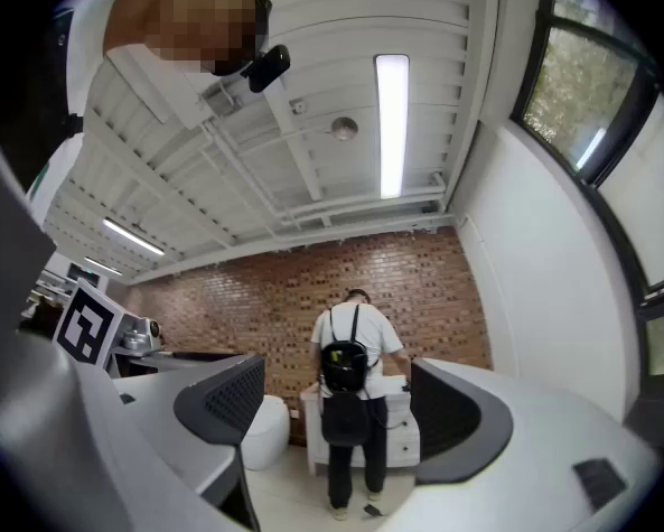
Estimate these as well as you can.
- the depth at point 248,326? A rough figure will do.
- 2.3m.
- Between point 460,327 and point 234,298, which is at greater depth?
- Point 234,298.
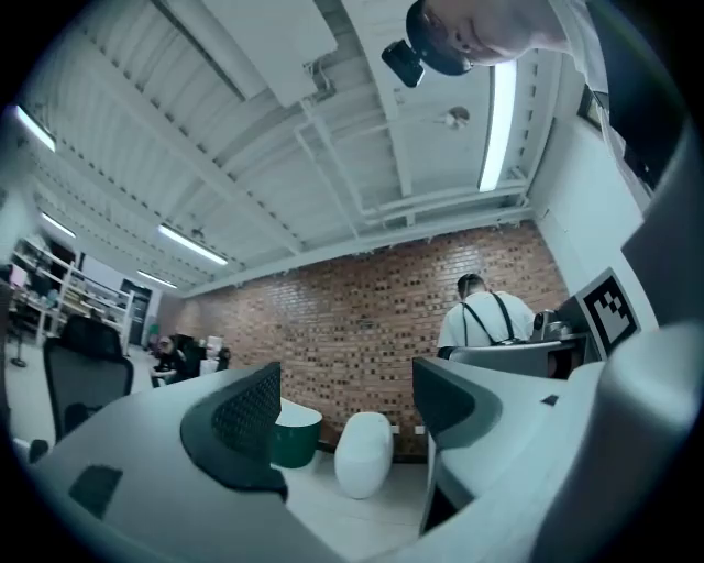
- the depth at point 427,233? A rough figure will do.
- 2.0m.
- Between point 279,156 and point 340,318, which is at greater depth?
- Point 340,318.
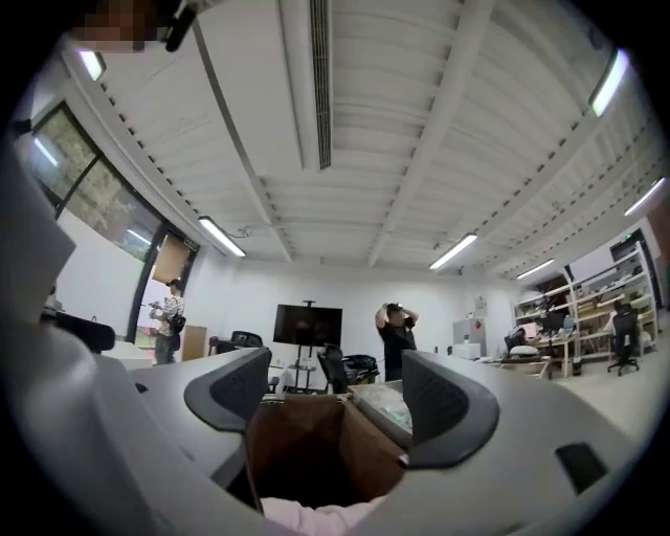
- the depth at point 444,312? A rough figure will do.
- 3.3m.
- Between point 369,331 and point 330,210, which is at greater depth?
- Point 369,331.
